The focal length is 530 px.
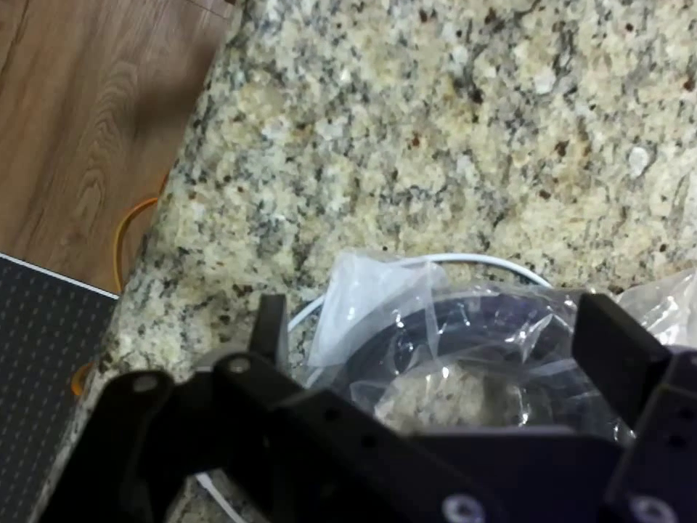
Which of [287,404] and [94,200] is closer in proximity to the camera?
[287,404]

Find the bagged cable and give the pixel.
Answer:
[485,320]

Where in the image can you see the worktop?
[412,145]

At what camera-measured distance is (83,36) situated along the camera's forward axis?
94.7 centimetres

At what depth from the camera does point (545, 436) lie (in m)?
0.097

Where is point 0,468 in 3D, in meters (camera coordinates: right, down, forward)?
(-0.699, 0.417, 1.051)

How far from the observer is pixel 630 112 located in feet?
0.752

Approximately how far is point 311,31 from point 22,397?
43.32 inches

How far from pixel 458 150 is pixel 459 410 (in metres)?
0.113

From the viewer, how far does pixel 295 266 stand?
217mm

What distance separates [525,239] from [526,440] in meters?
0.148

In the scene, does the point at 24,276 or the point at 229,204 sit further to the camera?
the point at 24,276

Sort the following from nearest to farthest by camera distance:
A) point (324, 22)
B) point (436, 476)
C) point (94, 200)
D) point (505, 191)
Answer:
point (436, 476) → point (324, 22) → point (505, 191) → point (94, 200)

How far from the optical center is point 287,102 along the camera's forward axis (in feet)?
0.676

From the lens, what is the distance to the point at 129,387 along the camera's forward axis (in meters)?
0.104

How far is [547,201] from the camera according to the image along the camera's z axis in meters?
0.230

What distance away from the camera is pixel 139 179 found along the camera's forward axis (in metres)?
1.000

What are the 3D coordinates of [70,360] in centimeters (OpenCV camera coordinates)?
(-54.8, 19.6, 103.5)

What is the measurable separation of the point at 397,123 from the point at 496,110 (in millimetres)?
42
